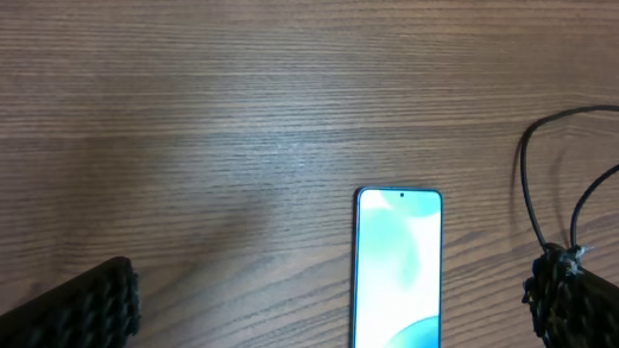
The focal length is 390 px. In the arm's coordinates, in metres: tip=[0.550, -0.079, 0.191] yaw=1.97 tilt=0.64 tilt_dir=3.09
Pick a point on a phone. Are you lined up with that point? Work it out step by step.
Phone: at (399, 212)
Where the gripper would land if lowered straight down: (237, 215)
Gap right in the picture ≈ 0.125 m
Gap up in the picture ≈ 0.001 m
Picture right, in the arm's axes = (cos(yaw), sin(yaw)) = (cos(1.97), sin(1.97)) = (-0.389, 0.921)
Picture up, in the arm's axes = (-sin(yaw), cos(yaw)) = (-0.921, -0.389)
Move = gap right × picture right + gap up × picture up = 0.125 × (-0.389, 0.921) + 0.001 × (-0.921, -0.389) = (-0.050, 0.115) m
New position = tip + move = (0.550, -0.079) + (-0.050, 0.115) = (0.500, 0.036) m
Length of the move = √((-0.050)² + 0.115²) = 0.125 m
Lined up (within 0.02 m)? 0.125 ≥ 0.02, so no
